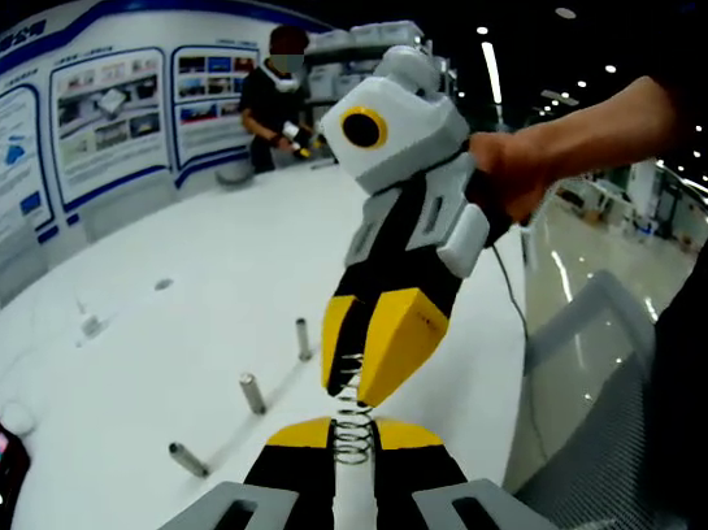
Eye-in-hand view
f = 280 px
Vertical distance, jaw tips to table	138 mm
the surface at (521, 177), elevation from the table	230 mm
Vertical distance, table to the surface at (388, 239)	190 mm
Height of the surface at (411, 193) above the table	212 mm
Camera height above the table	252 mm
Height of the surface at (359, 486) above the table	0 mm
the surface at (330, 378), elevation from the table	152 mm
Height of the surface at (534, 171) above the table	237 mm
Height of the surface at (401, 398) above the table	0 mm
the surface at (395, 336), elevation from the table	181 mm
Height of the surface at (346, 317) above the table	169 mm
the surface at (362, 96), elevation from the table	267 mm
